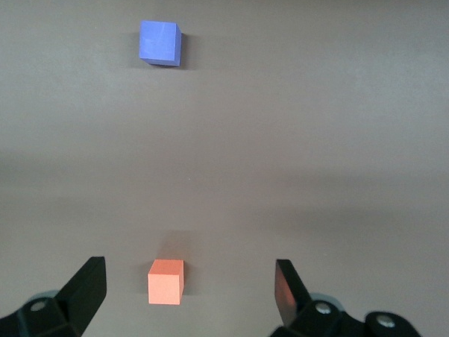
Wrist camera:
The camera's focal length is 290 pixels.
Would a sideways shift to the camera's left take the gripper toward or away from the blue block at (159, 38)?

toward

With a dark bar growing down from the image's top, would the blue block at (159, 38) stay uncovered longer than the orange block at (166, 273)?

no

